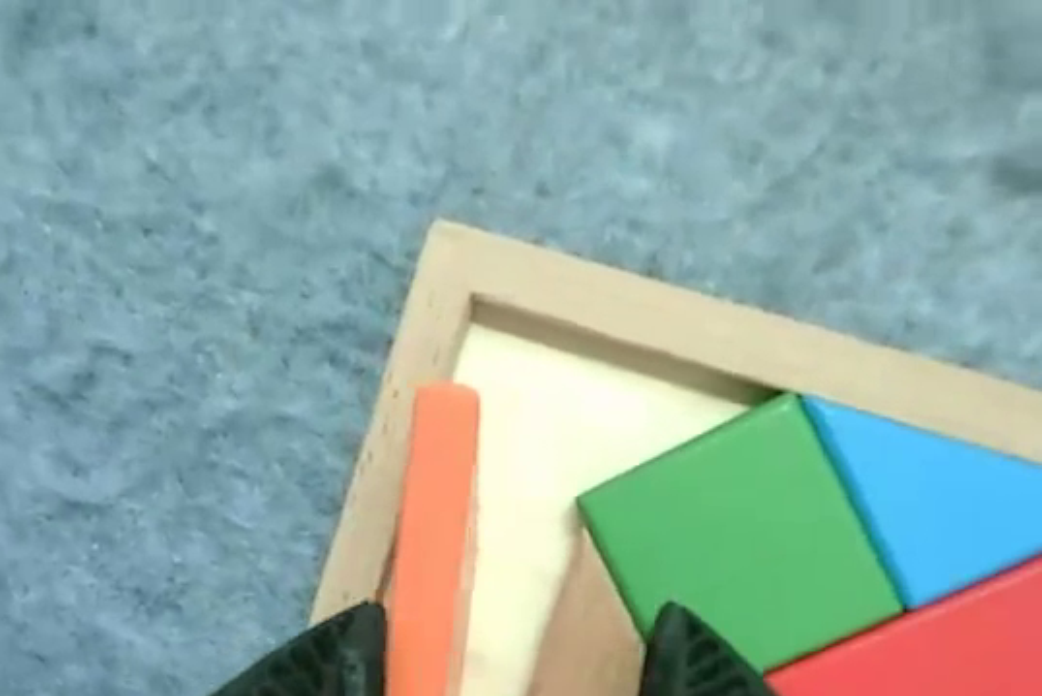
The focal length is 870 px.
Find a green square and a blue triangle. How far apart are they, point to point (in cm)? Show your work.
Green square: pixel (735, 528), depth: about 12.7 cm
Blue triangle: pixel (950, 508), depth: about 12.3 cm
Offset in the image plane: about 2.9 cm
Depth offset = 12.7 - 12.3 = 0.4 cm
Straight-line distance = sqrt(offset in the image plane^2 + depth offset^2) = sqrt(2.9^2 + 0.4^2) = 2.9 cm
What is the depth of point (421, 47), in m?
0.14
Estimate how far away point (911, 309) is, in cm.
13.1
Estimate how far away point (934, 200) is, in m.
0.13
